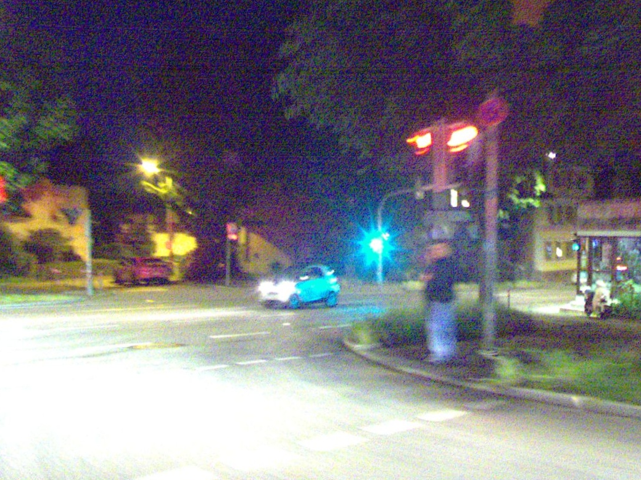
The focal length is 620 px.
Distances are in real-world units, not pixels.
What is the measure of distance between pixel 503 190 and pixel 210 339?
9.50 m

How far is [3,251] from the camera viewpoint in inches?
1420

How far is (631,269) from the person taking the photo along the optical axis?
22.2m

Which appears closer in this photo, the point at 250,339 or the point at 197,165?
the point at 250,339

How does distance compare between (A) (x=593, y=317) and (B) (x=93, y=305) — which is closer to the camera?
(A) (x=593, y=317)

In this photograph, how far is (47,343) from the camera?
36.8 feet

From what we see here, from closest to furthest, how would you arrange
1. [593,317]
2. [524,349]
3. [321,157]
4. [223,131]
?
1. [524,349]
2. [593,317]
3. [321,157]
4. [223,131]

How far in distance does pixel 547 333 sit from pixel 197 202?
32.1 m

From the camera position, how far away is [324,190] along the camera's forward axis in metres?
40.4

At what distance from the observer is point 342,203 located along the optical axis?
128 ft

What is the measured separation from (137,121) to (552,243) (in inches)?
1357

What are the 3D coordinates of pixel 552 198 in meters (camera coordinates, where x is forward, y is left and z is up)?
(51.29, -19.65, 3.41)

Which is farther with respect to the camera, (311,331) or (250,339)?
(311,331)

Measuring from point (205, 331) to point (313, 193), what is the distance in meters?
36.0

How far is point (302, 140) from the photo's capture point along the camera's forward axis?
34.3 meters

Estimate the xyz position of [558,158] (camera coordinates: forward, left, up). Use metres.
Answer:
(18.93, -7.42, 2.49)

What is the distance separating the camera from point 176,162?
4022cm

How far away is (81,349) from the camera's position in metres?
10.6

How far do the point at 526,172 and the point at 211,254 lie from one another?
25315 millimetres

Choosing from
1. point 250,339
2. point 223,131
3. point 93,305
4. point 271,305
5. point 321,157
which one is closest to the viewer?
point 250,339

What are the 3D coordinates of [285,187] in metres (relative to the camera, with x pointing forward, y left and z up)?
(48.51, 2.68, 4.03)

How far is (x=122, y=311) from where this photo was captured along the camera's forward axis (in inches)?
693

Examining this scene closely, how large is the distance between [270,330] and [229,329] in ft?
3.02
